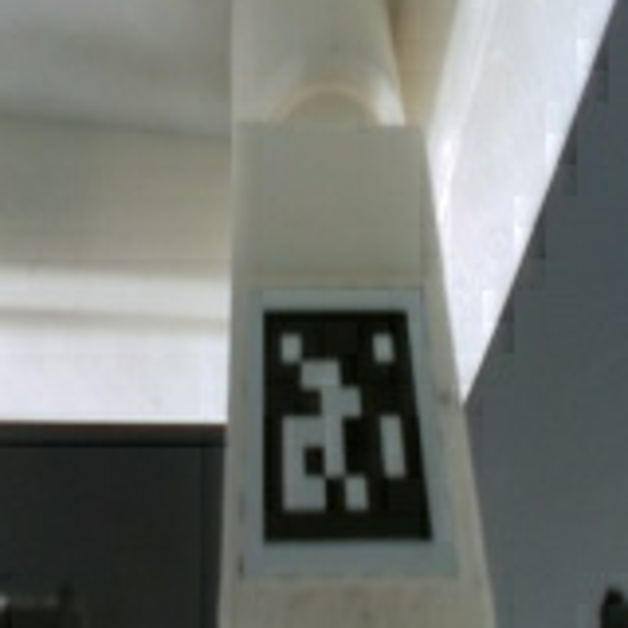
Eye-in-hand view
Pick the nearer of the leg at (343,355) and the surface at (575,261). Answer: leg at (343,355)
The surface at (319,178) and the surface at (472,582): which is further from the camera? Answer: surface at (319,178)
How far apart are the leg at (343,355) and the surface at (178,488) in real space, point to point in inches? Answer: 5.7
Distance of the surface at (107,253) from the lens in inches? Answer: 5.1
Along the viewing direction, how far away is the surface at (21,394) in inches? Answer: 5.4
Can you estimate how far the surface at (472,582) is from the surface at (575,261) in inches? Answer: 4.9
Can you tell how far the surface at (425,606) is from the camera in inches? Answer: 2.8
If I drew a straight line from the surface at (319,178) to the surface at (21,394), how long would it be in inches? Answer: 3.2
